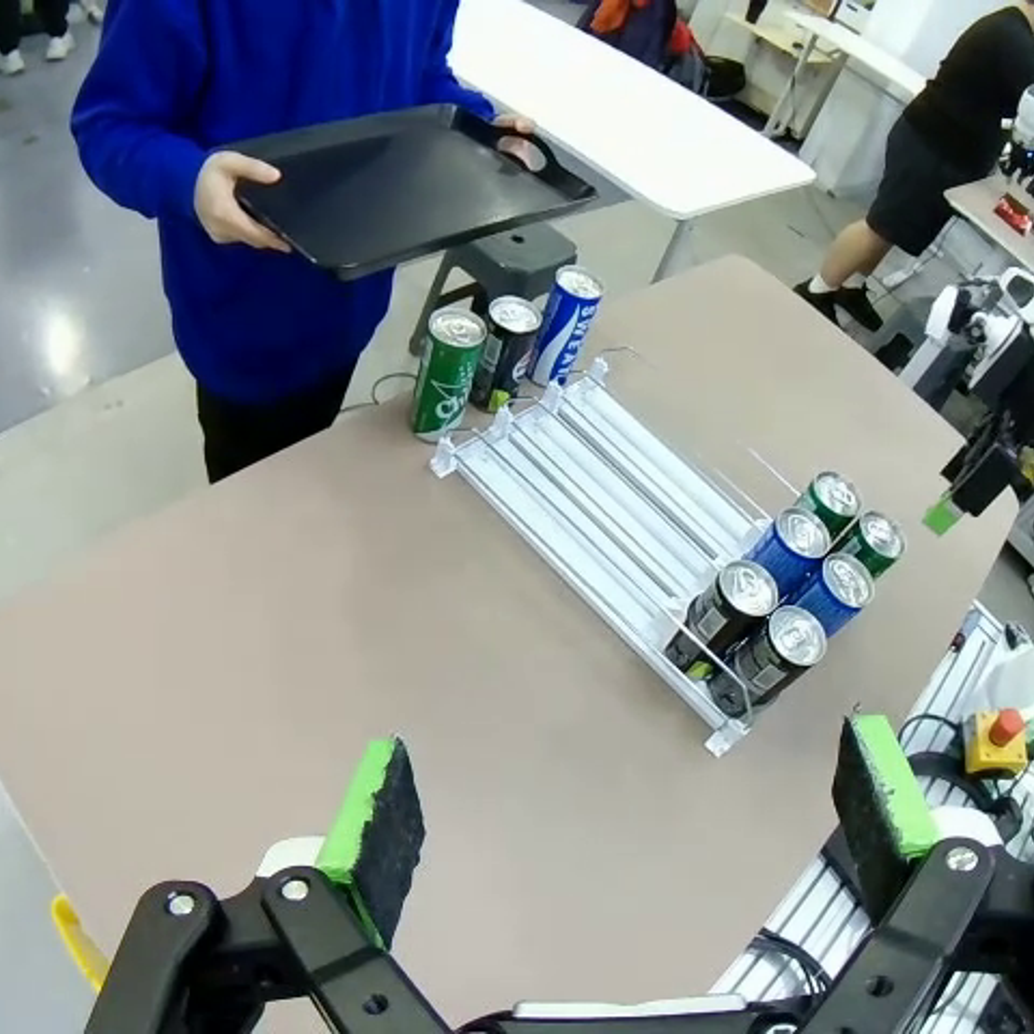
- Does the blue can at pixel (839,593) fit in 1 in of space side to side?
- no
